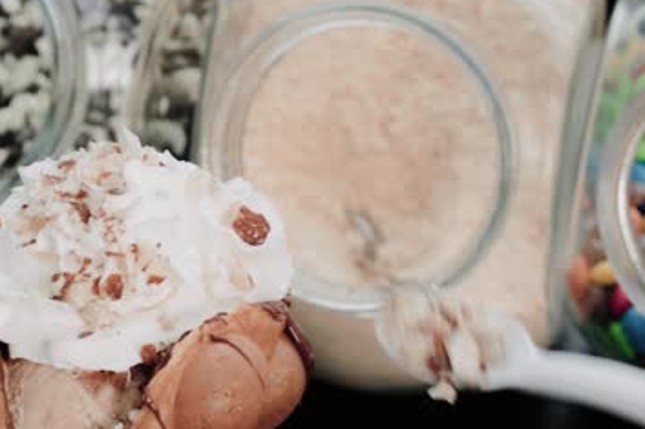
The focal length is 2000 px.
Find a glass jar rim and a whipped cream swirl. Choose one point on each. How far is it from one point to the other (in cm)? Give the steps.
Glass jar rim: at (320, 24), depth ≈ 66.8 cm
Whipped cream swirl: at (121, 254), depth ≈ 55.2 cm
Difference in the image plane ≈ 9.5 cm
Depth difference = 66.8 - 55.2 = 11.6 cm
Straight-line distance = sqrt(difference in the image plane^2 + depth difference^2) = sqrt(9.5^2 + 11.6^2) = 15.0 cm
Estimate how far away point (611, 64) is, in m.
0.67
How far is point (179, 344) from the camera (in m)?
0.55
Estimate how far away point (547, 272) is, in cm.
66.2
